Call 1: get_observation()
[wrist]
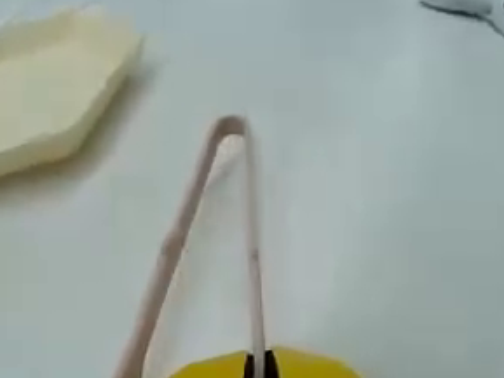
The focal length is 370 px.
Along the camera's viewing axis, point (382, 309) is 15.5 centimeters out.
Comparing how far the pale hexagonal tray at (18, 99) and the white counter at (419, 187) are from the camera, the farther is the pale hexagonal tray.
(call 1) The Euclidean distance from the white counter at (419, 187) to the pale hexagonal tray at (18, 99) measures 29.6 centimeters.
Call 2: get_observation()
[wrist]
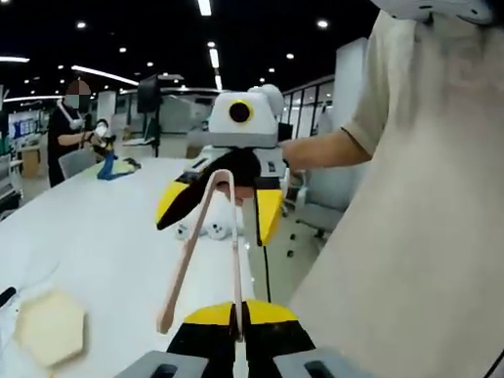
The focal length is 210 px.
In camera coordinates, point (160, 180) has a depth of 117.2 centimeters.
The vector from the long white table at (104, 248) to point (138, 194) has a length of 47.6 centimeters.
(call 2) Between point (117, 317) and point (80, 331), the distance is 10.0 centimeters.
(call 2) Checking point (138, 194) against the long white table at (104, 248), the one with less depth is the long white table at (104, 248).
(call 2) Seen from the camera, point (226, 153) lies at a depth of 22.8 centimeters.
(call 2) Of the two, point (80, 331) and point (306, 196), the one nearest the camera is point (80, 331).
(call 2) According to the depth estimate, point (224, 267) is 54.8 centimeters from the camera.
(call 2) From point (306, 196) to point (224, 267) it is 159.7 centimeters.
